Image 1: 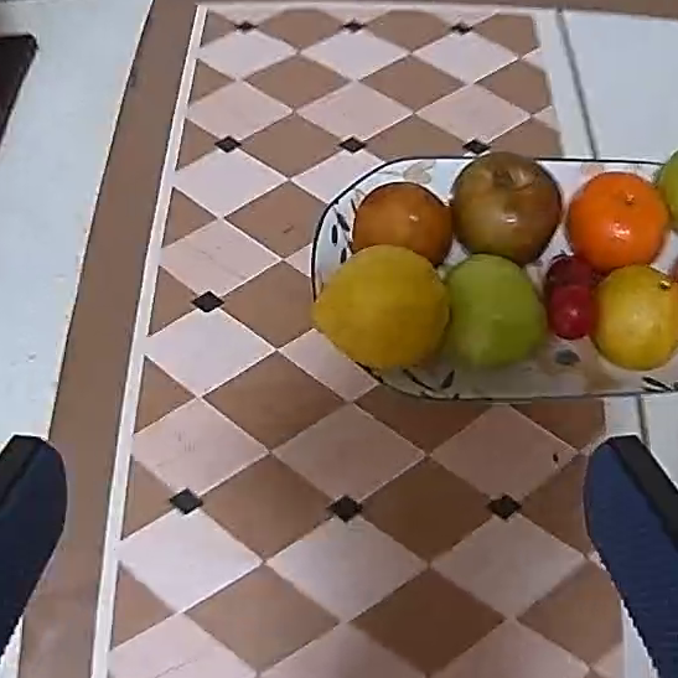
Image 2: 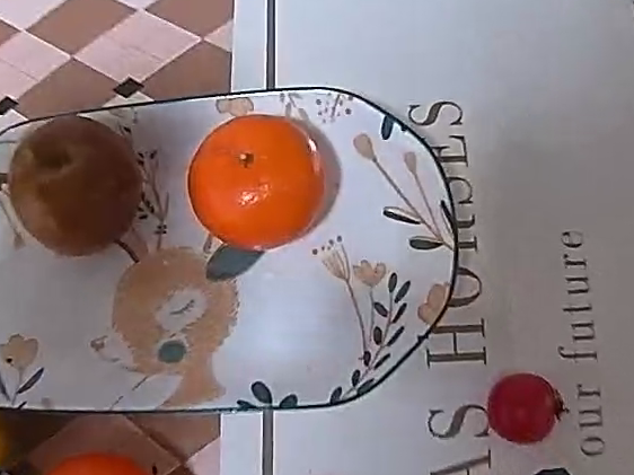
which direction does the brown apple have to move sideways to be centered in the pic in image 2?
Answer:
Right
